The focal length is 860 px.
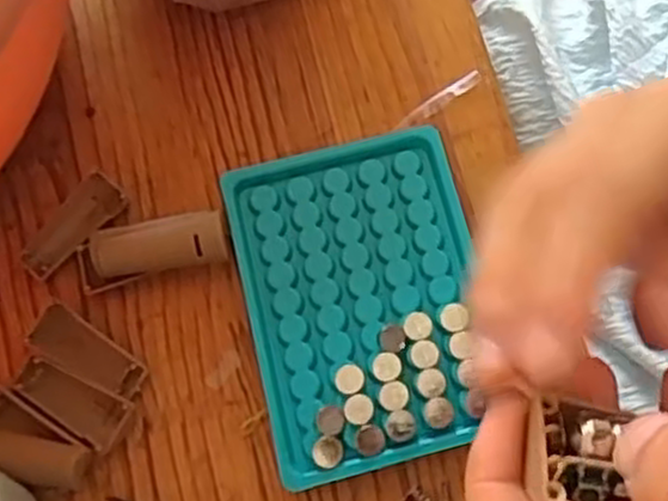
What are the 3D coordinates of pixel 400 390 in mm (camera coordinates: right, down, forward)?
(26, 54, 336)

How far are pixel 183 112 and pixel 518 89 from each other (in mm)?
156

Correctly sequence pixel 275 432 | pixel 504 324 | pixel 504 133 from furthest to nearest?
pixel 504 133, pixel 275 432, pixel 504 324

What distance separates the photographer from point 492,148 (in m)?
0.38

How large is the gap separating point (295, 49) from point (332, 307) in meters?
0.13

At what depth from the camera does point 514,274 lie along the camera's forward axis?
16.7 centimetres

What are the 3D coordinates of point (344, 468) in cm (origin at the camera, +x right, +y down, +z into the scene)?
(0.5, 8.2, 33.2)

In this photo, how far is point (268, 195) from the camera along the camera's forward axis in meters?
0.37

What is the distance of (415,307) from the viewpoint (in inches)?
13.80

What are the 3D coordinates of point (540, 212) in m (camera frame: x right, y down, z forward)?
(0.043, -0.008, 0.175)

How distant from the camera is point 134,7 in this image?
40.7cm

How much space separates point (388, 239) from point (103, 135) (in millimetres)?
137

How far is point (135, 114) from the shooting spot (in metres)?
0.39

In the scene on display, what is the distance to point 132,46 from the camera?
40.1cm

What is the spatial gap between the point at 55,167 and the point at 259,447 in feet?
0.51

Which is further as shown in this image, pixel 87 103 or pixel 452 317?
pixel 87 103

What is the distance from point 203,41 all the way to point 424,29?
103 mm

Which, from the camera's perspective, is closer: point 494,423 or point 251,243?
point 494,423

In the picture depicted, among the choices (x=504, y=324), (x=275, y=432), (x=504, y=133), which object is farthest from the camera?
(x=504, y=133)

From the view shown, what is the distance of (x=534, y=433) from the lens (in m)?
0.16

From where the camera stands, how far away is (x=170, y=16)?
1.336 feet

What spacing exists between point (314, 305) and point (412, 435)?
0.215 ft

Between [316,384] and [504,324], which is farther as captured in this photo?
[316,384]
